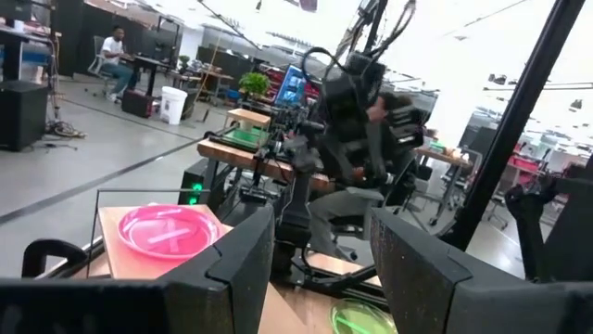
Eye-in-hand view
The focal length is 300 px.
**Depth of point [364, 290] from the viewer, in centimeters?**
About 73.5cm.

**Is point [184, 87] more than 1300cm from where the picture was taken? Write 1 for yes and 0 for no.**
0

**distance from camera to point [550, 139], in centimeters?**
About 411.3cm.

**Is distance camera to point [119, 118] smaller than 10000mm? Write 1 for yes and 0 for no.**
1

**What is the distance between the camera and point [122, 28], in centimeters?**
About 511.9cm.

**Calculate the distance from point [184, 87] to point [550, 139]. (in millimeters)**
About 5777mm.

